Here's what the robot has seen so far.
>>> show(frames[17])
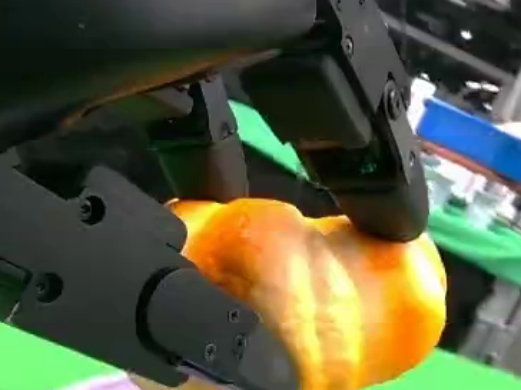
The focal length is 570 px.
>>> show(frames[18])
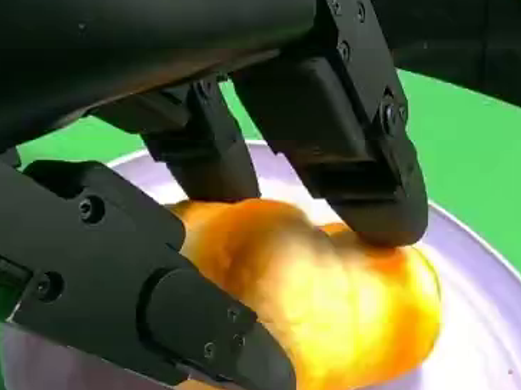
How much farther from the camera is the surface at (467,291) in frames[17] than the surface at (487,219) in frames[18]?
601 mm

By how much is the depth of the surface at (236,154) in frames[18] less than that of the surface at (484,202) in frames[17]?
788 mm

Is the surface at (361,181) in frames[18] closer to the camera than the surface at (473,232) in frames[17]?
yes

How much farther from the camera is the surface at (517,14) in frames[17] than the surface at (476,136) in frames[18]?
5262 mm

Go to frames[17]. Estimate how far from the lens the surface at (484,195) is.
960 mm

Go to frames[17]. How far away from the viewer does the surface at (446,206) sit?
972 mm

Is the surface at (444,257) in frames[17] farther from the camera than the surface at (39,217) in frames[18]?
yes

